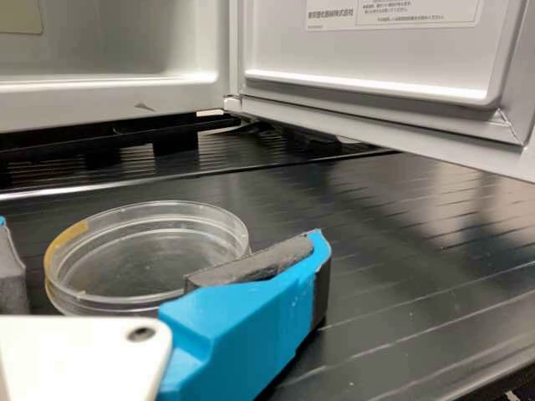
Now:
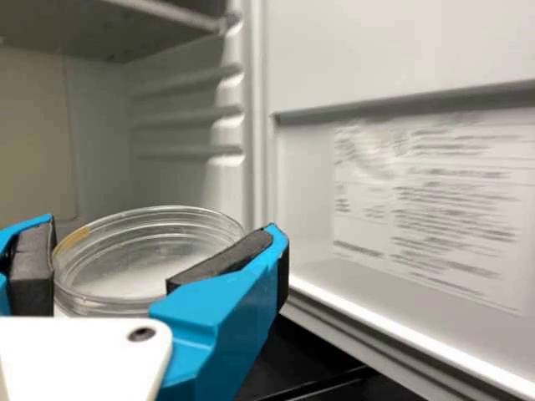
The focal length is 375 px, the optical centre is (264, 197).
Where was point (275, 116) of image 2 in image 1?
out of view
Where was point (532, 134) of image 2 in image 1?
out of view
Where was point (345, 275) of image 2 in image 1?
[315, 48]
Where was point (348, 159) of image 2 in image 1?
out of view
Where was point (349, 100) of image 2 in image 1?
out of view
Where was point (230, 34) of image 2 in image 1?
out of view
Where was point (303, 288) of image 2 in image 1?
[274, 73]
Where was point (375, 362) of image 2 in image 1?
[335, 125]
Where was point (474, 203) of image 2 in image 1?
out of view
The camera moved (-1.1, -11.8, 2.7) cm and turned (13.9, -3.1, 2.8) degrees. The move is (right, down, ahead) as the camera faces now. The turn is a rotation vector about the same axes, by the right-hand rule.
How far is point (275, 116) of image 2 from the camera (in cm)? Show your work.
In image 1: out of view, so can't triangulate
Depth ≈ 38.6 cm
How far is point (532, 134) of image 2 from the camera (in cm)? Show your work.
In image 1: out of view, so can't triangulate
Depth ≈ 19.6 cm
